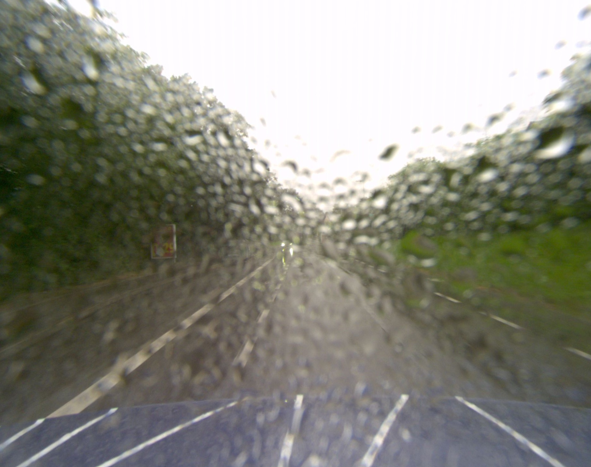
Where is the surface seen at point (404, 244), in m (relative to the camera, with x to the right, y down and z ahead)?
(6.95, 0.72, 19.49)

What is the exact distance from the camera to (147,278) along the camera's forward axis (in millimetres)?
13640

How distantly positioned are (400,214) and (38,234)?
64.4 ft

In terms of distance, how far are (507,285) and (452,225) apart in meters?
8.36

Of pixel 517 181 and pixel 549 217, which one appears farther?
pixel 517 181

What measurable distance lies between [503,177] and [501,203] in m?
0.89

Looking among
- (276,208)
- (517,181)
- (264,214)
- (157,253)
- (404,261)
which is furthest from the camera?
(264,214)

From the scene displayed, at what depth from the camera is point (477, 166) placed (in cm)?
1161

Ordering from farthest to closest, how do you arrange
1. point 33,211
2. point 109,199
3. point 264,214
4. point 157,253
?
point 264,214, point 157,253, point 109,199, point 33,211

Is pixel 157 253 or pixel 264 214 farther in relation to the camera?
pixel 264 214

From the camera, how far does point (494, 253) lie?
9.82m

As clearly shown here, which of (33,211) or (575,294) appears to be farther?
(33,211)

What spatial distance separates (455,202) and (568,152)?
6.64 meters

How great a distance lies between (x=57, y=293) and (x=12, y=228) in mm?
2299

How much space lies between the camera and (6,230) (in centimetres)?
735

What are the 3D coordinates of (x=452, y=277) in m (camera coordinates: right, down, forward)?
(5.01, 1.42, 9.76)

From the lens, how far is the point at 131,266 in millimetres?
14416

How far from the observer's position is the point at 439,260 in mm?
12253

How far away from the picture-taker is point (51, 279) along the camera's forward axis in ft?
32.3

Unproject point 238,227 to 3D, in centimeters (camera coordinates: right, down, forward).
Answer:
(-615, -63, 3381)

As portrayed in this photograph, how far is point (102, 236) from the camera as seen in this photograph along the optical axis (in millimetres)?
12578

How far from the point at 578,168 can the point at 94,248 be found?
47.6 ft

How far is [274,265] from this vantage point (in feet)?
63.4
